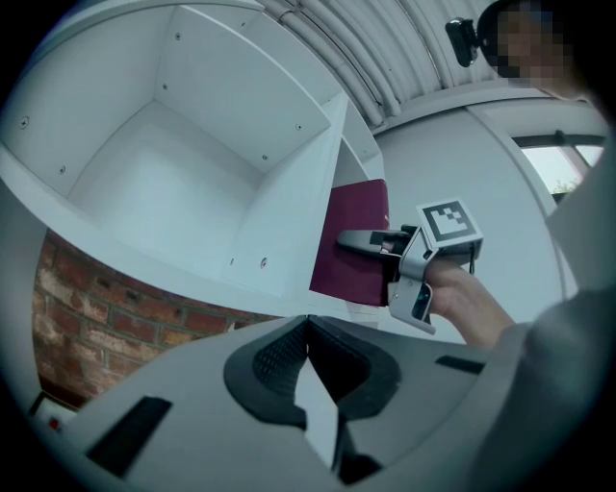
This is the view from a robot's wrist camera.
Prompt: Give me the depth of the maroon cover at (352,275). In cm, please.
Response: 20.5cm.

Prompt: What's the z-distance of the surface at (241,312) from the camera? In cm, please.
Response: Around 37.0cm.

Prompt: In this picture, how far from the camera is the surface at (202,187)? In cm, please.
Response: Its depth is about 27.4cm.

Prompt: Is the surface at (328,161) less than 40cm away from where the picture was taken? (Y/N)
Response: Y.

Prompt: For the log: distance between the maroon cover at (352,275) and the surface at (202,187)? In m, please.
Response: roughly 0.356m

